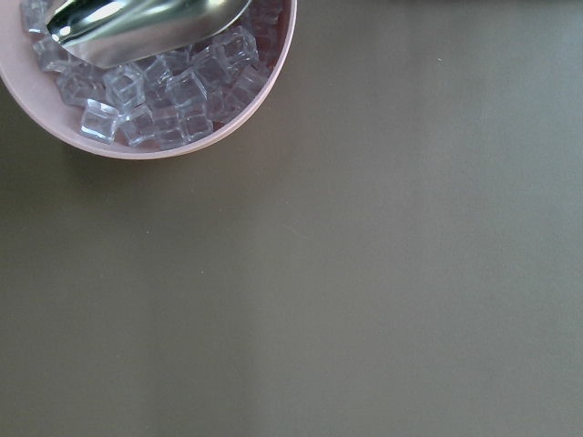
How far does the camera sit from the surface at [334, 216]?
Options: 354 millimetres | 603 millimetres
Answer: 354 millimetres
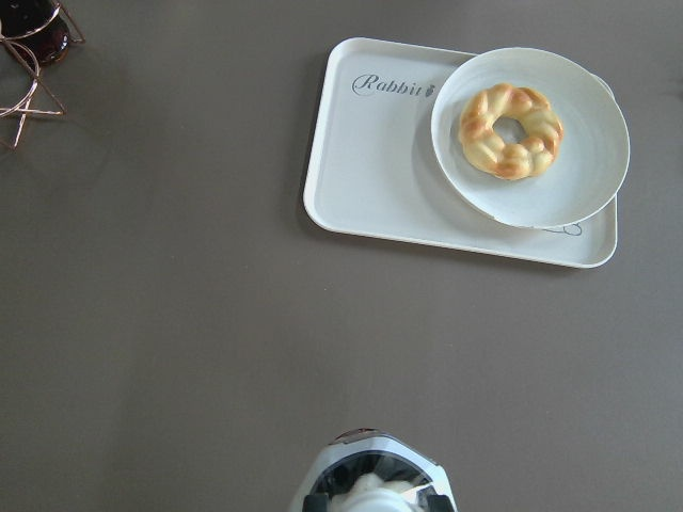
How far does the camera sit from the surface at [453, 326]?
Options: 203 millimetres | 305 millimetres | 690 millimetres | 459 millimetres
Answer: 459 millimetres
